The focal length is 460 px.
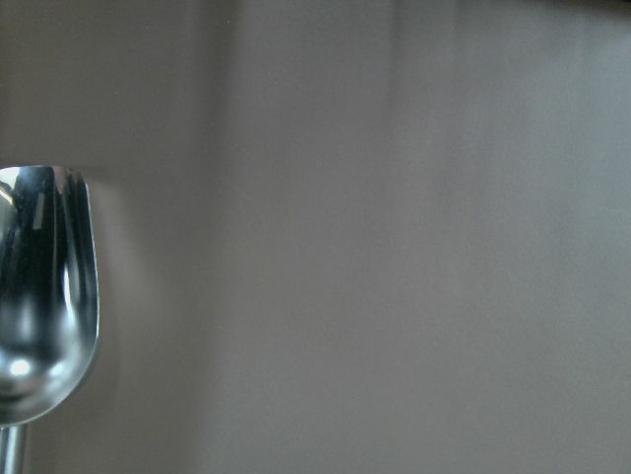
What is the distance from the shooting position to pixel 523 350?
299mm

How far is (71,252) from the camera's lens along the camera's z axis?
26.6 cm

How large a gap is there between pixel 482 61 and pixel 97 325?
0.28 meters

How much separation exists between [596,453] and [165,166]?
339 mm

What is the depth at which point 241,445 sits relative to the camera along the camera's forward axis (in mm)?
290

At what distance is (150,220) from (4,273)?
85mm

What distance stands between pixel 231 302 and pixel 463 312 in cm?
15.0

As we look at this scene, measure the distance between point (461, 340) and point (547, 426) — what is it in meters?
0.08

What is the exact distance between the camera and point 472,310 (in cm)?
29.6

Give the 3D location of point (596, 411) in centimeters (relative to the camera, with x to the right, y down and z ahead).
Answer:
(18.6, 11.7, 30.2)

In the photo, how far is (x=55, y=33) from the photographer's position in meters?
0.28

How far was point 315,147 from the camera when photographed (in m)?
0.29

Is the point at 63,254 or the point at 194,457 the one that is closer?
the point at 63,254

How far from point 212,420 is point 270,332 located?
67 millimetres

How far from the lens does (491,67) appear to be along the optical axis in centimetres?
29.4

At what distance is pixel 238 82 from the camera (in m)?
0.28

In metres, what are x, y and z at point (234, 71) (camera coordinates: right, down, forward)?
(-0.052, -0.102, 0.285)

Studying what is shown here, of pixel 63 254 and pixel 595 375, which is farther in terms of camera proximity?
pixel 595 375

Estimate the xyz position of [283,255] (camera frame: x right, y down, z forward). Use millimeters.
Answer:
(-21, 13, 289)

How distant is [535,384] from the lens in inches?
11.79
